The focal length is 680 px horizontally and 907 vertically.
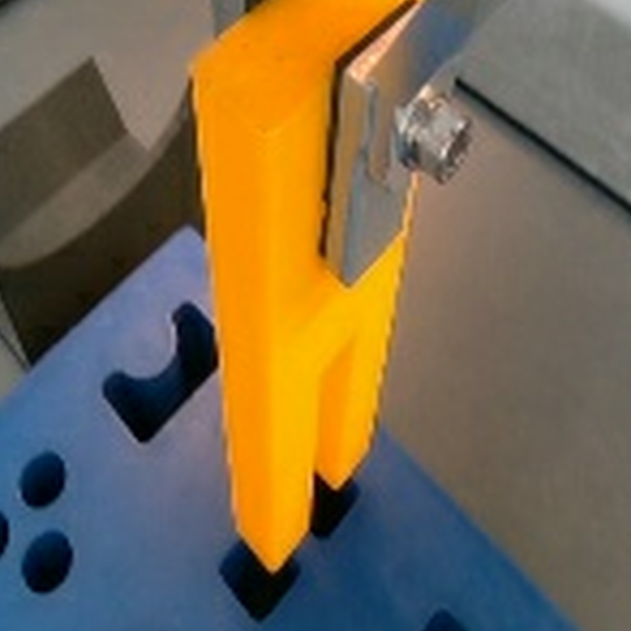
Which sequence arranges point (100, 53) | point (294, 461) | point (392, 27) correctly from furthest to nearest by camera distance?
point (100, 53) → point (294, 461) → point (392, 27)

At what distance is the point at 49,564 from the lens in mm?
253

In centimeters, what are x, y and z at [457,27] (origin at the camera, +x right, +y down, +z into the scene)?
(2.3, -3.5, 11.0)

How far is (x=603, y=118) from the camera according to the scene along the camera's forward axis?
400 millimetres

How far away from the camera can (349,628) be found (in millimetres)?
235

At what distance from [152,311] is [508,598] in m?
0.169

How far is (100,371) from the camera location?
0.918 ft

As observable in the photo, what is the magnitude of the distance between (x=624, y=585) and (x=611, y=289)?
0.413 ft

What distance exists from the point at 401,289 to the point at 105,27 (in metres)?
0.258

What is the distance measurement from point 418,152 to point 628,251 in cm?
31.1

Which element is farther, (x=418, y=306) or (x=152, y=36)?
(x=152, y=36)

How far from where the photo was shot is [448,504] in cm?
25.8

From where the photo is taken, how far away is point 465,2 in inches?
4.17

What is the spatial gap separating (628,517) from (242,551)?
7.06 inches

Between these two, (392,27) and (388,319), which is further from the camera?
(388,319)

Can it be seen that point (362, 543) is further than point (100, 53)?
No

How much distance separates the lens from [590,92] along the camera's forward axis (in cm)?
40.3

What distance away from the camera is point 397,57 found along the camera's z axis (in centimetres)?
11.3

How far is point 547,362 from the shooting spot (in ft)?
1.144

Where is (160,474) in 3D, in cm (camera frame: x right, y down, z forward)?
(-6.0, 4.7, 25.9)

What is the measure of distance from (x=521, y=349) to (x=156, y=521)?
199 mm

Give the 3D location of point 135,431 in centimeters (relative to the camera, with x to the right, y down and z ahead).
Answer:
(-8.3, 4.0, 30.4)

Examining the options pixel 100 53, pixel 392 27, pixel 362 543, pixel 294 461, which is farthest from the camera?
pixel 100 53
